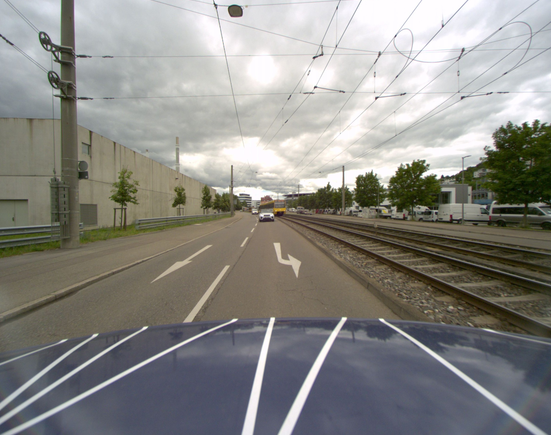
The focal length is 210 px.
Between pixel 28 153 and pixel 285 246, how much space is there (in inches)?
690

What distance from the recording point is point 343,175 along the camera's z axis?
46526 millimetres

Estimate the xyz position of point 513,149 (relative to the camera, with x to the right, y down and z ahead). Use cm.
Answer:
(1758, -506, 1572)

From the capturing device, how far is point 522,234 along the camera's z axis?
1300 cm

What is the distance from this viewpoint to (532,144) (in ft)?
50.8

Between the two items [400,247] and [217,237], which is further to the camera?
[217,237]

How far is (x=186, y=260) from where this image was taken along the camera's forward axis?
740cm

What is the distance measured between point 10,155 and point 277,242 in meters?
17.8

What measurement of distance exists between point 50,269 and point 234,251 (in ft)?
17.8

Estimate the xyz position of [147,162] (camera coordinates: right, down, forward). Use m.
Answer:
(-14.14, -6.06, 23.06)

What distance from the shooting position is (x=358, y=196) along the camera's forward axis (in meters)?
39.2

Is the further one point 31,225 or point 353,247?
point 31,225

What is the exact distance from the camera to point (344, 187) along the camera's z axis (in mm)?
46525

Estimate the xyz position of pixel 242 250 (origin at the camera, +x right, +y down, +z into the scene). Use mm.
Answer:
(-1356, 1337, 8770)

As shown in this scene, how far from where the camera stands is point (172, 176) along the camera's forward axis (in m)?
30.0

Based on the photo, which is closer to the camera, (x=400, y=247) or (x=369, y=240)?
(x=400, y=247)

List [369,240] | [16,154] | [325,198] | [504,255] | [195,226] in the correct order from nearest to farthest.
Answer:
[504,255]
[369,240]
[16,154]
[195,226]
[325,198]

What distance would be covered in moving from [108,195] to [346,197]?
45.7 metres

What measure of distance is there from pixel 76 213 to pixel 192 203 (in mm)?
32224

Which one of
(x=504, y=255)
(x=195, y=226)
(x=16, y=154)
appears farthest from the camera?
(x=195, y=226)

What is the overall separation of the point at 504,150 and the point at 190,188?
3933 centimetres

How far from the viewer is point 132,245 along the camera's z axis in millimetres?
9793

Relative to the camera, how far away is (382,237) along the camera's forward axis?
1041 cm
